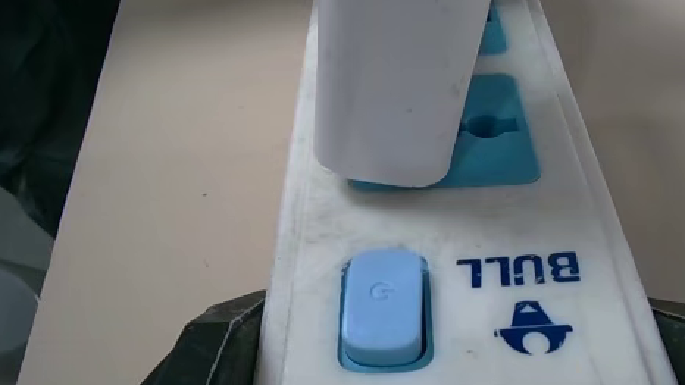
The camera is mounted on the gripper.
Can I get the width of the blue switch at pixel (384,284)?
It measures about 1.1 cm.

